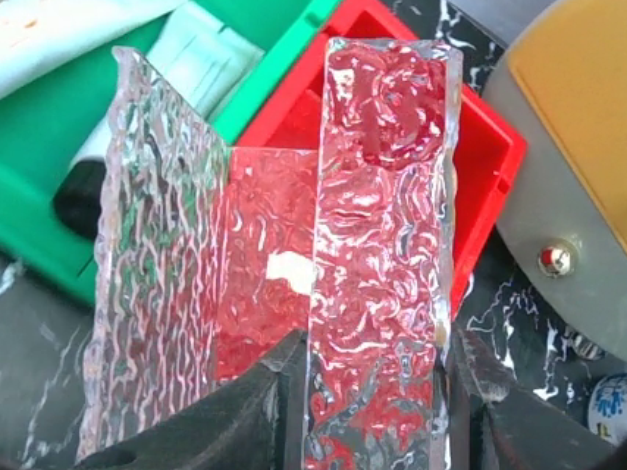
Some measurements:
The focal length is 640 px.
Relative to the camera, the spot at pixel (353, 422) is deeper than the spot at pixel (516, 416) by 4.2 centimetres.
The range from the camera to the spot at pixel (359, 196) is 13.4 centimetres.
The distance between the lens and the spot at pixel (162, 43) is 32.0 centimetres.
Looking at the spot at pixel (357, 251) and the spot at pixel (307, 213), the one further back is the spot at pixel (307, 213).
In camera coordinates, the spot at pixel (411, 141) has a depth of 13.4 centimetres.
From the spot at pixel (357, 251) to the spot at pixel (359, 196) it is 1.2 centimetres.
